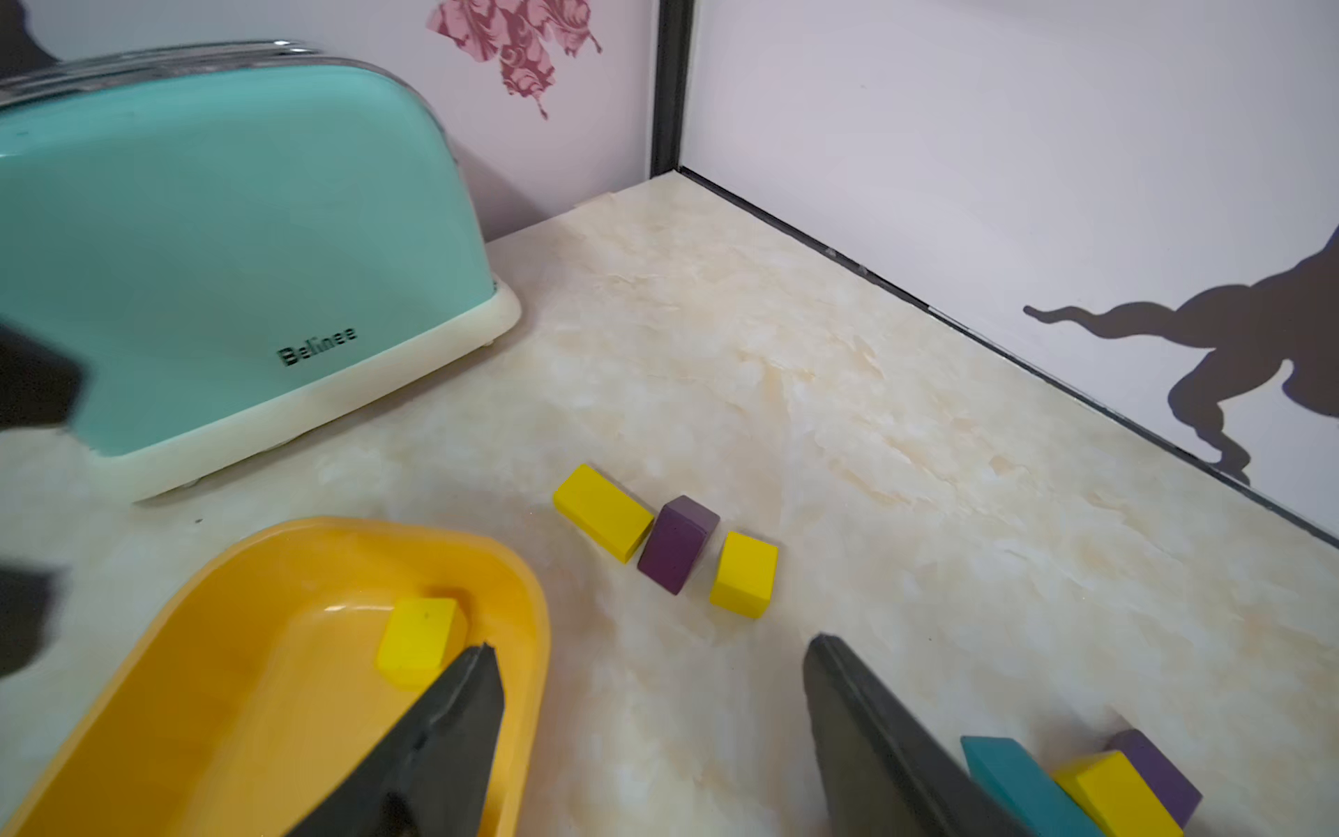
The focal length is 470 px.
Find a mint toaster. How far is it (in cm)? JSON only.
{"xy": [244, 245], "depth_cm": 25.3}
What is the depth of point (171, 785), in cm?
19.7
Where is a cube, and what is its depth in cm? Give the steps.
Position in the image: (741, 591)
Edges: (718, 568), (773, 582)
Size in pixels = √((773 − 718)² + (582 − 568)²) = 57 px
Actual size ≈ 3.1 cm
Depth = focal length × actual size ÷ size in pixels = 470 × 3.1 ÷ 57 = 25.6 cm
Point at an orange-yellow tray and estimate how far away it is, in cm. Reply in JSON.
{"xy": [244, 707], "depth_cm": 22.3}
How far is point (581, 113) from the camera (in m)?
0.543
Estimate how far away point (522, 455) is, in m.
0.329
